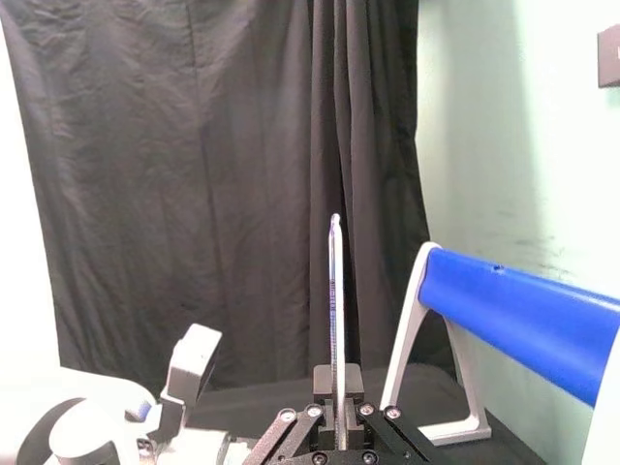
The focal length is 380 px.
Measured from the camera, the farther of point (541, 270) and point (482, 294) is point (541, 270).
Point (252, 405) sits 65.2 cm from the camera.
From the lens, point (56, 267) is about 138.7 cm away.
